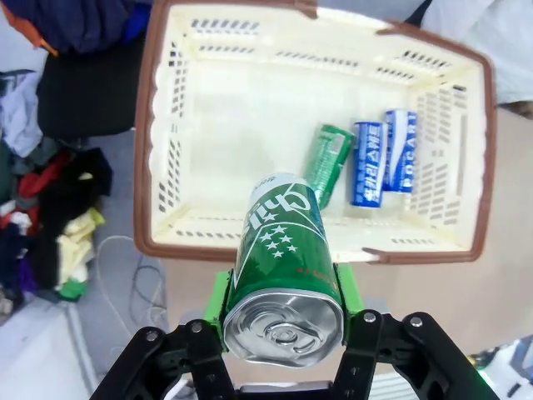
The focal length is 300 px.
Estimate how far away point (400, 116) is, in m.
0.420
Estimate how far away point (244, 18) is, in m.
0.273
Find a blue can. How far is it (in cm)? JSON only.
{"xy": [371, 152], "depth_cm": 42.2}
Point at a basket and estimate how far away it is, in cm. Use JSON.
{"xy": [243, 77], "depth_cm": 43.6}
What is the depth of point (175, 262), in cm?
47.5
